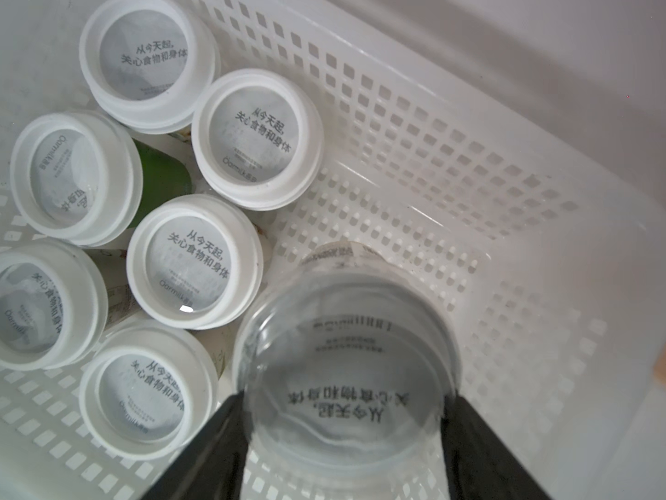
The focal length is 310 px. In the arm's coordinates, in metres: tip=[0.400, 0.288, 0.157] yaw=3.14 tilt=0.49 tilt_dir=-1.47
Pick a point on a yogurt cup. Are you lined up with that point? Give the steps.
Yogurt cup: at (47, 293)
Spot straight below the gripper: (340, 412)
Error right in the picture: about -0.177 m
Error up in the picture: about 0.020 m
Picture right, in the arm's axes = (cos(yaw), sin(yaw)) = (cos(3.14), sin(3.14)) = (-1.000, 0.002)
Picture up, in the arm's axes = (-sin(yaw), cos(yaw)) = (-0.002, -1.000)
Move = error right * picture right + error up * picture up = -0.177 * (-1.000, 0.002) + 0.020 * (-0.002, -1.000) = (0.177, -0.020) m
Target = tip + move = (0.400, 0.288) + (0.177, -0.020) = (0.577, 0.268) m
Distance to move = sqrt(0.177^2 + (-0.020)^2) = 0.178 m
Lined up (within 0.02 m)? 0.178 >= 0.02, so no
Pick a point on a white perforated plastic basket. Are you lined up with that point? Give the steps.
White perforated plastic basket: at (599, 292)
Spot straight below the gripper: (340, 412)
Error right in the picture: about 0.123 m
Error up in the picture: about 0.026 m
Picture right, in the arm's axes = (cos(yaw), sin(yaw)) = (cos(3.14), sin(3.14)) = (-1.000, 0.002)
Picture up, in the arm's axes = (-sin(yaw), cos(yaw)) = (-0.002, -1.000)
Move = error right * picture right + error up * picture up = 0.123 * (-1.000, 0.002) + 0.026 * (-0.002, -1.000) = (-0.123, -0.026) m
Target = tip + move = (0.400, 0.288) + (-0.123, -0.026) = (0.277, 0.262) m
Distance to move = sqrt((-0.123)^2 + (-0.026)^2) = 0.126 m
Lined up (within 0.02 m)? 0.126 >= 0.02, so no
